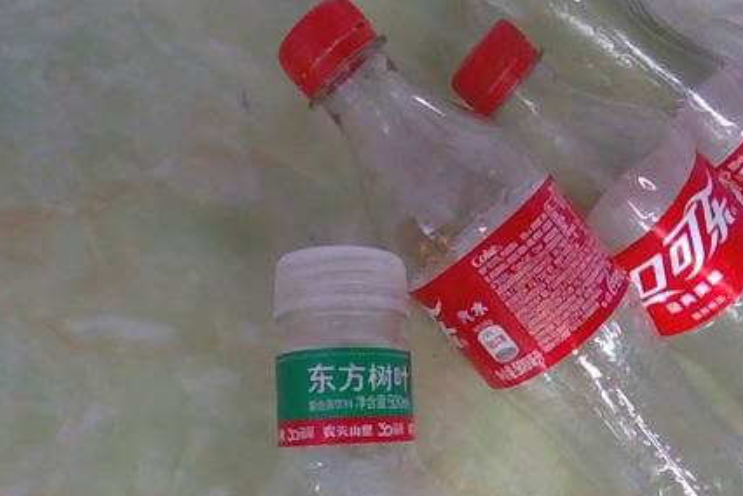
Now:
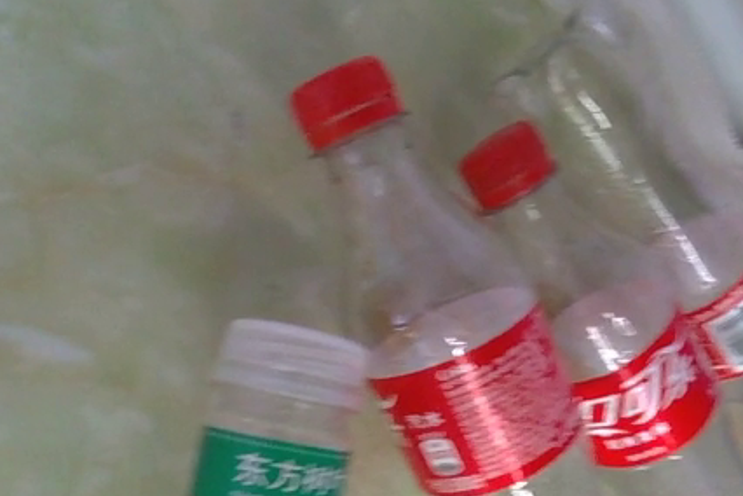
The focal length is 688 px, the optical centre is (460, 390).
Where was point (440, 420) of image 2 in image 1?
[484, 307]
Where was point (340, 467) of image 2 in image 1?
[402, 365]
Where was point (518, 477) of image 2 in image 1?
[573, 344]
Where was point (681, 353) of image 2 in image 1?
[712, 197]
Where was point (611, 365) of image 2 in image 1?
[646, 227]
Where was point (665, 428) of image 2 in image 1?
[718, 276]
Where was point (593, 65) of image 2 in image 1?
out of view
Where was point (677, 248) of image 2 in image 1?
[688, 101]
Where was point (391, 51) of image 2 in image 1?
[367, 1]
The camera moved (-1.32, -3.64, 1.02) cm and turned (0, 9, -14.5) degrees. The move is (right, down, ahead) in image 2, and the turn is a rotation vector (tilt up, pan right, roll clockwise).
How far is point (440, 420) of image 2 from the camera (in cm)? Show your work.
Match in image 1: (484, 307)
Lens distortion: small
Without the rotation = (484, 307) rotated by (0, -9, 14.5) degrees = (397, 302)
Disparity in y = 302 − 420 = -118 px
Pixels from centre = 302 − 390 = -88 px
Depth = (focal length × move down − pixels from centre × move ahead) ÷ disparity = (688 × (-3.64) − (-88) × 1.02) ÷ (-118) = (-2504.32 − (-89.76)) ÷ (-118) = -2414.56 ÷ (-118) = 20.5 cm
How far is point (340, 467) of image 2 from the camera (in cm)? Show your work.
Match in image 1: (402, 365)
Lens distortion: small
Without the rotation = (402, 365) rotated by (0, -9, 14.5) degrees = (300, 336)
Disparity in y = 336 − 467 = -131 px
Pixels from centre = 336 − 390 = -54 px
Depth = (focal length × move down − pixels from centre × move ahead) ÷ disparity = (688 × (-3.64) − (-54) × 1.02) ÷ (-131) = (-2504.32 − (-55.08)) ÷ (-131) = -2449.24 ÷ (-131) = 18.7 cm
